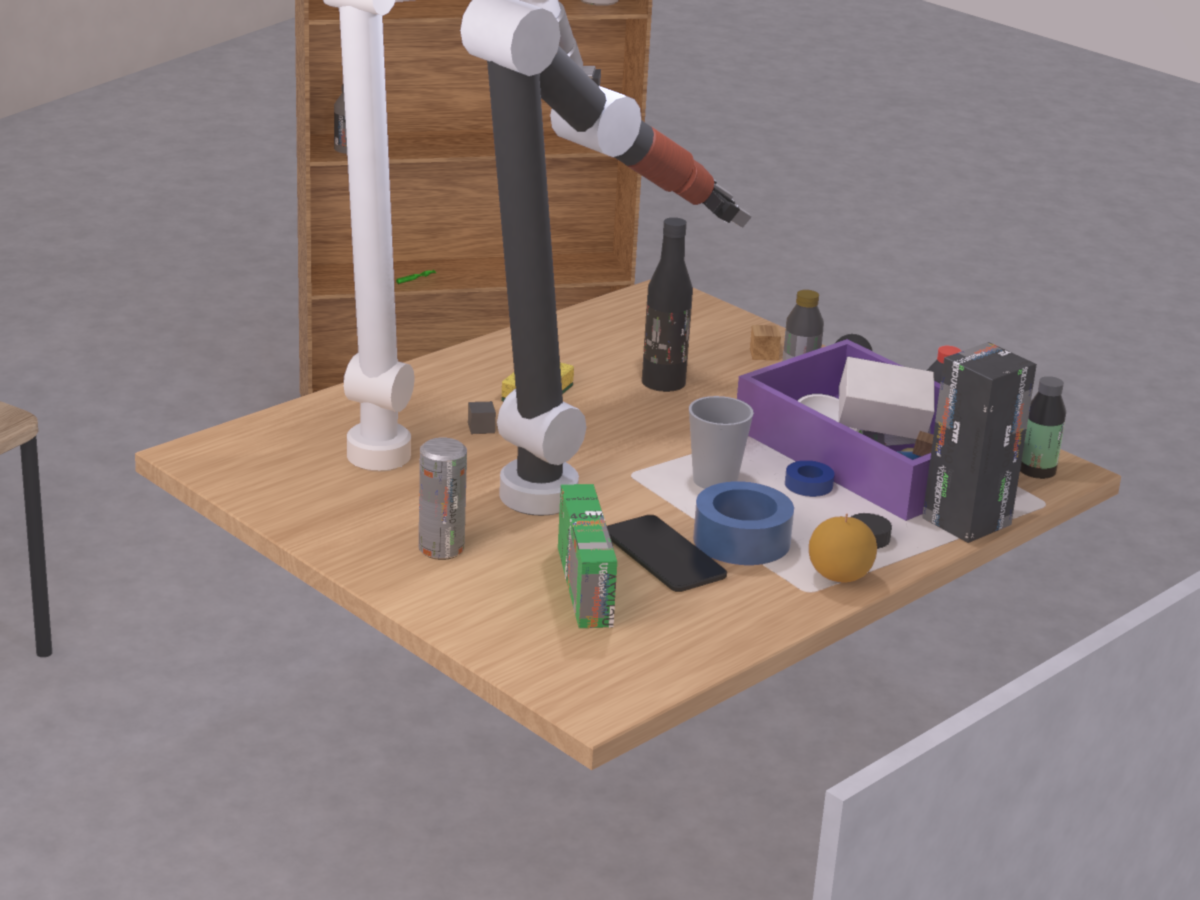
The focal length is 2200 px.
How long would the cup be if I held it up to a ruler (metres)? -> About 0.1 metres.
how far the cube @ column 481, row 417 from the box @ column 587, row 556
[metres] -> About 0.5 metres.
Give me the depth of the box @ column 587, row 556. [metres] -> About 2.4 metres.
Straight-line distance, the phone @ column 665, row 553 to the cup @ column 718, row 438 (metres)? -> About 0.2 metres.
